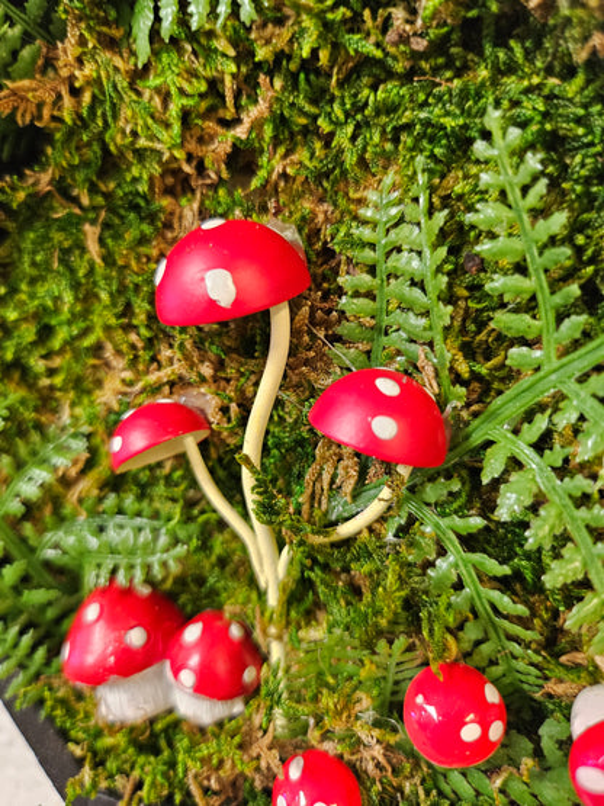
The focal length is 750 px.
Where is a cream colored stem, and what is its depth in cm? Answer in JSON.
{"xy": [259, 439], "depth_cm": 15.8}
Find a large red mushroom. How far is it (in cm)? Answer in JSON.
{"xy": [381, 427], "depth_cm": 12.3}
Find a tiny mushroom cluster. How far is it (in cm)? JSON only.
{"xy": [158, 658], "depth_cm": 15.5}
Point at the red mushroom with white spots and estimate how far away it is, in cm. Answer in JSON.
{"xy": [234, 292], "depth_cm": 13.3}
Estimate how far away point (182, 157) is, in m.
0.16
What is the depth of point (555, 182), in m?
0.13
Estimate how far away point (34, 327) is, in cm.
18.0
